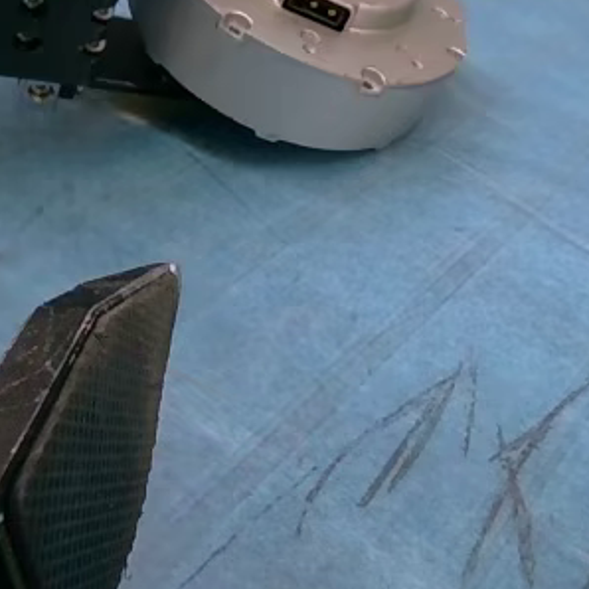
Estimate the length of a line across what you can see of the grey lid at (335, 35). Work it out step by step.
Physical size ≈ 8.9 cm
Opposite edges: (133, 12), (463, 50)
Size in the image = √((463 - 133)² + (50 - 12)²) = 332 px
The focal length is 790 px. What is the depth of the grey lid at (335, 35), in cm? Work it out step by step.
Depth = focal length × physical size / size in the image = 790 × 8.9 / 332 = 21.2 cm
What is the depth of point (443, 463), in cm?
14.2
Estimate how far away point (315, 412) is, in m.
0.149
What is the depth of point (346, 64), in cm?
19.1
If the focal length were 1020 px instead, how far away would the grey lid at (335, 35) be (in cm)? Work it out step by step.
Depth = focal length × physical size / size in the image = 1020 × 8.9 / 332 = 27.3 cm
